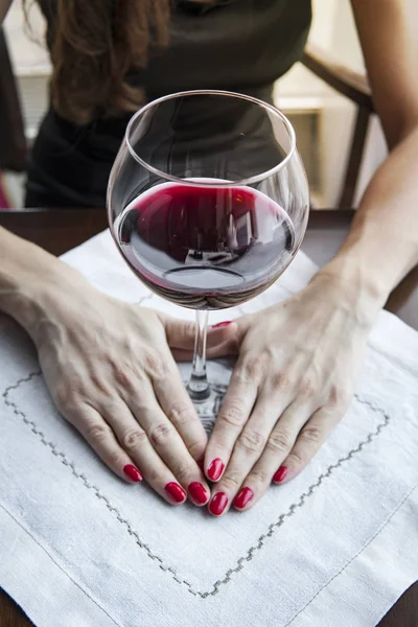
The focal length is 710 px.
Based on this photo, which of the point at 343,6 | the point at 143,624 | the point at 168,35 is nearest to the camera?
the point at 143,624

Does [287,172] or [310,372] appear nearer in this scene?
[287,172]

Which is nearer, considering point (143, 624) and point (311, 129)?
point (143, 624)

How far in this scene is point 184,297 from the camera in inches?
18.5

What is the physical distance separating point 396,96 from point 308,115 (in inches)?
42.8

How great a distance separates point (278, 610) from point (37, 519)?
164mm

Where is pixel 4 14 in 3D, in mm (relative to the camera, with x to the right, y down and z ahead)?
(-243, -356, 849)

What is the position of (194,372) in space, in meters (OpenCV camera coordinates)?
(-0.01, 0.05, 0.55)

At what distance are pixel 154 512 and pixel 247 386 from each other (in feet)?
0.40

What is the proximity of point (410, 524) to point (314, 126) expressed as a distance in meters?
1.52

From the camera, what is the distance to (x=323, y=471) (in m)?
0.51

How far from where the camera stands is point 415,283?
675 mm

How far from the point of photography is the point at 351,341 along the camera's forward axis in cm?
58

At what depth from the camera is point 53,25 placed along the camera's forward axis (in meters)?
0.84

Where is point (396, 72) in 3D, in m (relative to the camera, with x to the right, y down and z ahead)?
(0.22, -0.28, 0.82)

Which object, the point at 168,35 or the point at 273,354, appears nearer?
the point at 273,354

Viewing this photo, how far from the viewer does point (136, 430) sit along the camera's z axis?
514 millimetres

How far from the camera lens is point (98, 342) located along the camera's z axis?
563mm

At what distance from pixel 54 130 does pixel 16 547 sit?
67 centimetres

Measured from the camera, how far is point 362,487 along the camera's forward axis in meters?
0.50

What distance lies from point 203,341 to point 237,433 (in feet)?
0.24

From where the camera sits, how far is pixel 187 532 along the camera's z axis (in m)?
0.46

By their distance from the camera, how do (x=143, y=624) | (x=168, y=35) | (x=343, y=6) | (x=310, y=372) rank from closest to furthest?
(x=143, y=624)
(x=310, y=372)
(x=168, y=35)
(x=343, y=6)
